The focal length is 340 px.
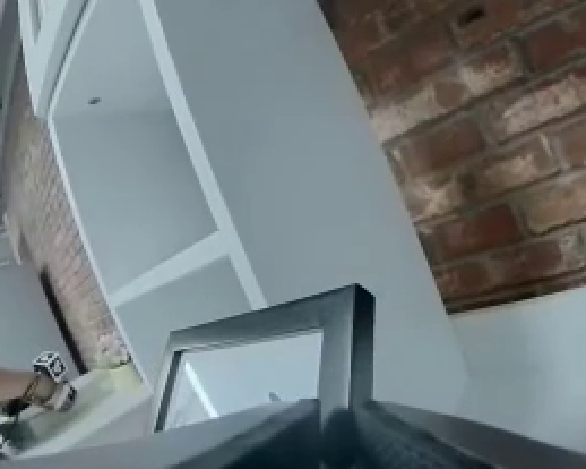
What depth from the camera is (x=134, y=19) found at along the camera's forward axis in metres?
0.29

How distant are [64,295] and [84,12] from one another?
6.567 feet

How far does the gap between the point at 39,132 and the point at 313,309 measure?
1.88m

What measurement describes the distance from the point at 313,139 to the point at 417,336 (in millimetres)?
201

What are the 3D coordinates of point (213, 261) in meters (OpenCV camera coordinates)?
(-0.050, 0.017, 0.215)

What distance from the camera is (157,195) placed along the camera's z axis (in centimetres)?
45.6

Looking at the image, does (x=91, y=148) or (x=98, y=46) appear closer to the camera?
(x=98, y=46)

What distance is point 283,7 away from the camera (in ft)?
0.99

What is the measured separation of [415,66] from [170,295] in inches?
16.83

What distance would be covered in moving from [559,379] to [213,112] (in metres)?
0.39

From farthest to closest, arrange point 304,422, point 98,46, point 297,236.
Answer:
point 98,46, point 297,236, point 304,422

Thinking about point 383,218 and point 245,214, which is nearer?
point 245,214

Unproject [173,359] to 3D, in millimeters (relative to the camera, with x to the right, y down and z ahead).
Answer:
(-62, 63, 166)

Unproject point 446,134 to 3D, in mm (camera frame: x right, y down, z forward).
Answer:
(191, -127, 390)

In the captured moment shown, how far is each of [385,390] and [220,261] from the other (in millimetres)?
156

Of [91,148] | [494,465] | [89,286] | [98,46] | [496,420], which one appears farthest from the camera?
[89,286]

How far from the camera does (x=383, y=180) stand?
0.33m

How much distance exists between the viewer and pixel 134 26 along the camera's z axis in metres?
0.30

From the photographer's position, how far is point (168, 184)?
474 mm

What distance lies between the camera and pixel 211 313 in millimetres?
460

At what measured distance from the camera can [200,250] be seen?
219 millimetres

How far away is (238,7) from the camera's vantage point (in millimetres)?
253

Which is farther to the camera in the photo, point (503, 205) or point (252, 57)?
point (503, 205)
